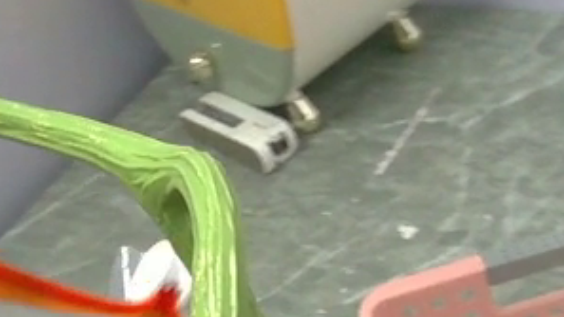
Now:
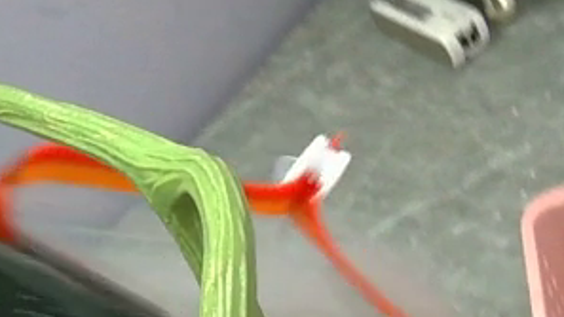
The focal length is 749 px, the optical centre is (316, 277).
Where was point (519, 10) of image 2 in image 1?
[322, 123]
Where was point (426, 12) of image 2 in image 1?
[237, 121]
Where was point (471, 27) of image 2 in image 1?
[281, 136]
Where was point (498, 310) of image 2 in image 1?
out of view
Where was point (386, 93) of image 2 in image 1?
hidden
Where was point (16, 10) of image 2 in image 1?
out of view
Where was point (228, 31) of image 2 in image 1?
hidden
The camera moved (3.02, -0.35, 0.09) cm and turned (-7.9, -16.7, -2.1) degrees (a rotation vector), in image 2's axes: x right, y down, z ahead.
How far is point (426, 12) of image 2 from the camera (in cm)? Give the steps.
Match in image 1: (237, 121)
Lens distortion: small
Corrected for the turn = (237, 121) rotated by (7.9, 16.7, 2.1) degrees = (467, 7)
Shift in x = 467 − 426 = 41 px
Pixels from centre = 467 − 316 = 151 px
Depth = (focal length × move right − pixels from centre × move ahead) / shift = (749 × 3.02 − 151 × 0.09) / 41 = (2261.98 − 13.59) / 41 = 2248.39 / 41 = 54.8 cm
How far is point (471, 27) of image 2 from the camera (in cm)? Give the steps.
Match in image 1: (281, 136)
Lens distortion: small
Corrected for the turn = (281, 136) rotated by (7.9, 16.7, 2.1) degrees = (514, 21)
Shift in x = 514 − 471 = 43 px
Pixels from centre = 514 − 316 = 198 px
Depth = (focal length × move right − pixels from centre × move ahead) / shift = (749 × 3.02 − 198 × 0.09) / 43 = (2261.98 − 17.82) / 43 = 2244.16 / 43 = 52.2 cm
